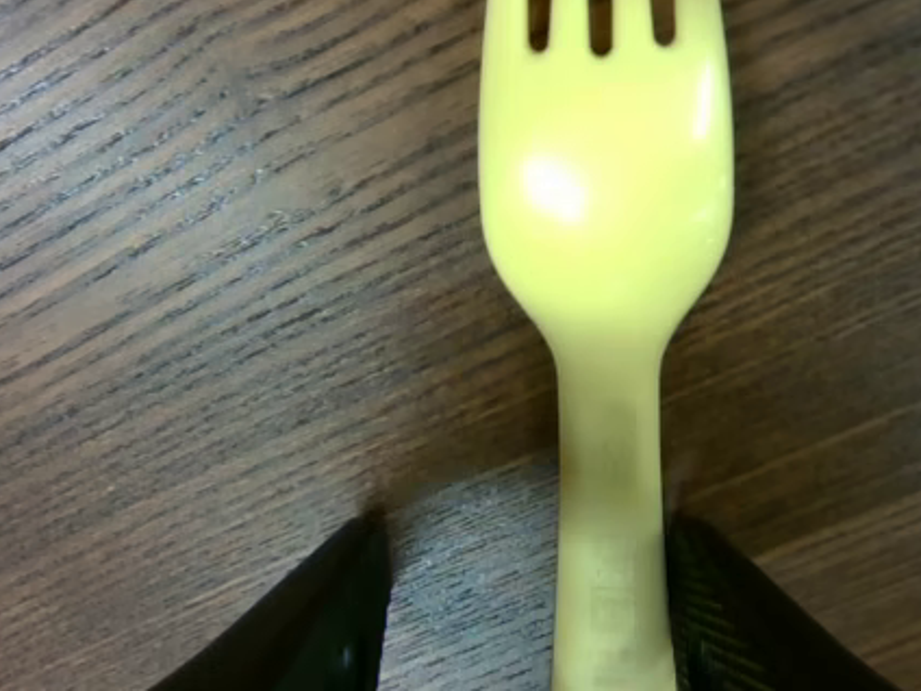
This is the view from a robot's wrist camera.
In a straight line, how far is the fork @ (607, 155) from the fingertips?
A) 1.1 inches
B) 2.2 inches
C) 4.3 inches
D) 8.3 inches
B
